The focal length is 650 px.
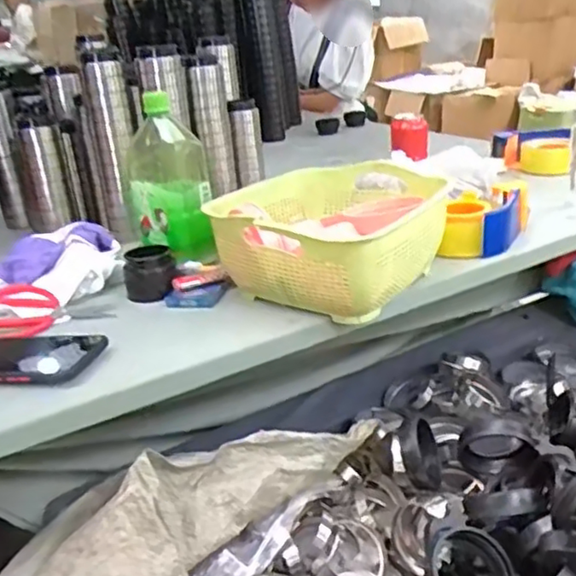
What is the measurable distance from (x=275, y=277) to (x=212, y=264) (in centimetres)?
20.3

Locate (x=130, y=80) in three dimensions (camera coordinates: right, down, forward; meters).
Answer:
(-0.222, -0.293, 0.953)

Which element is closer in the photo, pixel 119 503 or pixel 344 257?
pixel 119 503

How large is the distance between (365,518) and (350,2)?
185.0cm

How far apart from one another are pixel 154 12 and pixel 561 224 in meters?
1.195

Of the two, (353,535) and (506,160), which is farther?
(506,160)

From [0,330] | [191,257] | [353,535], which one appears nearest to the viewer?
[353,535]

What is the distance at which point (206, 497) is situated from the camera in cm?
56.4

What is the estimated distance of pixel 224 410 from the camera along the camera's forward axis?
83.2 cm

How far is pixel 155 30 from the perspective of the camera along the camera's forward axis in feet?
5.476

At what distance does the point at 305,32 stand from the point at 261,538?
76.63 inches

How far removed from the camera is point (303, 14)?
2.180m

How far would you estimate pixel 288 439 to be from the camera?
596mm

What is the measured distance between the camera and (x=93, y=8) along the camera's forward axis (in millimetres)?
2257

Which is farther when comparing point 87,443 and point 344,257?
point 87,443

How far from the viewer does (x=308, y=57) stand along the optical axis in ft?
7.400

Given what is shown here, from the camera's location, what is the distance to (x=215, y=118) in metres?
1.015

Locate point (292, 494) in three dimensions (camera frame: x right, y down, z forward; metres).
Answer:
(0.004, 0.189, 0.591)

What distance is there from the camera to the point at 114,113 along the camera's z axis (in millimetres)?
940

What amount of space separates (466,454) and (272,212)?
38.2cm

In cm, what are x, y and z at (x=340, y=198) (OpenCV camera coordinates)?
(6.9, -11.8, 86.2)

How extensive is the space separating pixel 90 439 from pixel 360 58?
165.5cm

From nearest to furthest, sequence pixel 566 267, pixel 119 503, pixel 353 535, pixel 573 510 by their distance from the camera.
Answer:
1. pixel 573 510
2. pixel 119 503
3. pixel 353 535
4. pixel 566 267
